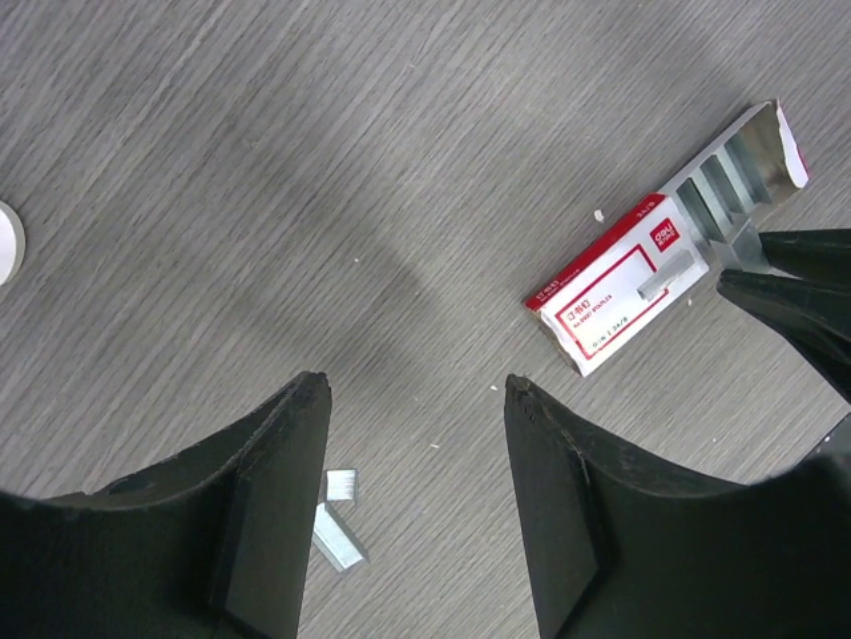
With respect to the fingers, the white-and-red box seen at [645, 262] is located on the right.
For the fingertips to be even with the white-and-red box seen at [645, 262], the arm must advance 6.3 centimetres.
